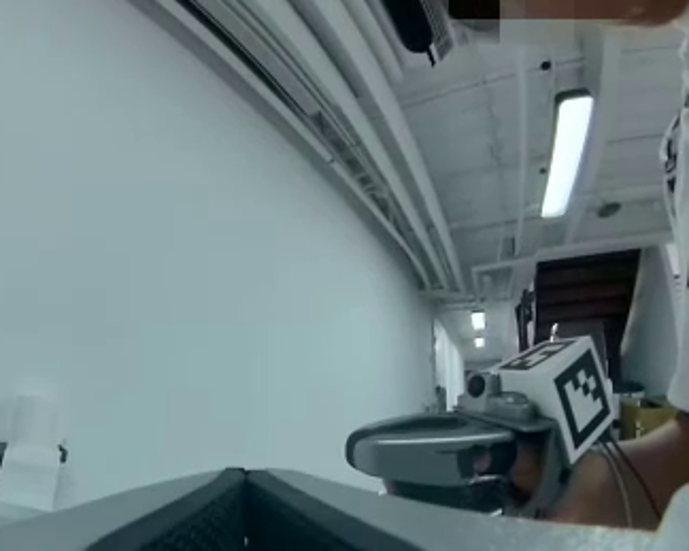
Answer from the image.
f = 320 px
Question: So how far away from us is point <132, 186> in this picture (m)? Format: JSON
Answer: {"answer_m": 0.729}

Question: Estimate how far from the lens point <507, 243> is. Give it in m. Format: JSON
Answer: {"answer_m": 3.540}

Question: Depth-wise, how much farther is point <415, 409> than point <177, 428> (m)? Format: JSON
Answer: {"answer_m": 2.475}

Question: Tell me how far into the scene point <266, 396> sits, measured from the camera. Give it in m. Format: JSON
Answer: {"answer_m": 1.099}

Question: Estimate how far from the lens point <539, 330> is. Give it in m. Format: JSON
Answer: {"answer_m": 3.952}

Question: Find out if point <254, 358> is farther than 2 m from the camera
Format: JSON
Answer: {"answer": false}

